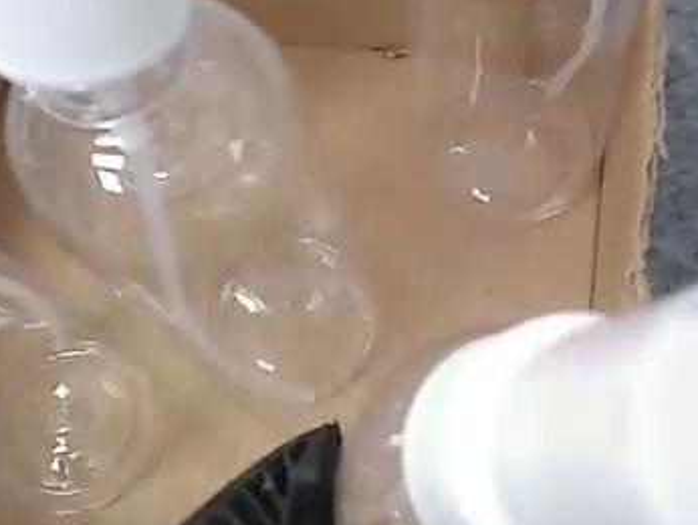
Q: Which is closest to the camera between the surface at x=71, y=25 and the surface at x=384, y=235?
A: the surface at x=71, y=25
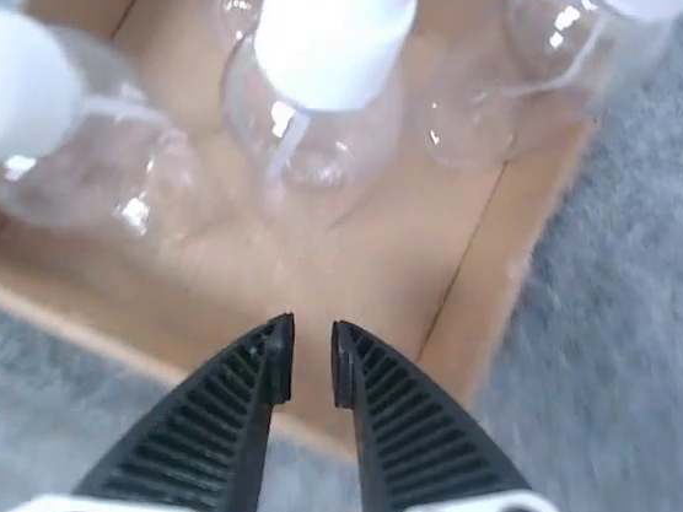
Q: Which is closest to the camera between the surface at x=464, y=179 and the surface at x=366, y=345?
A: the surface at x=366, y=345
